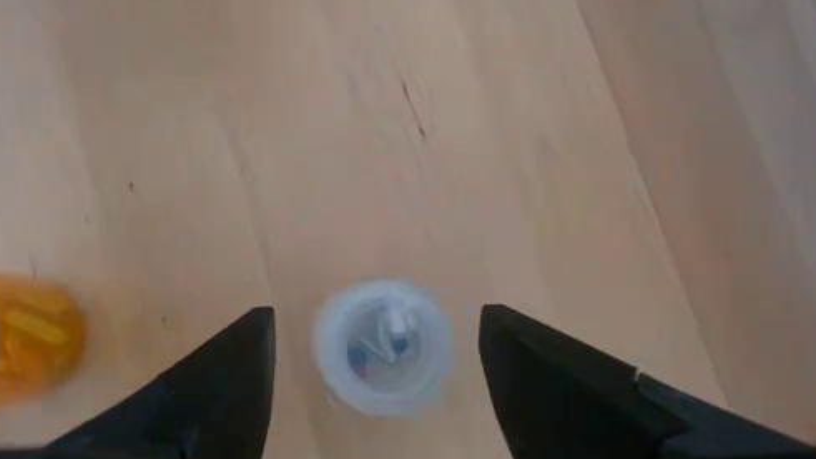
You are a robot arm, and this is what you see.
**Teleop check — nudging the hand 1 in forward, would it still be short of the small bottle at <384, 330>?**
no

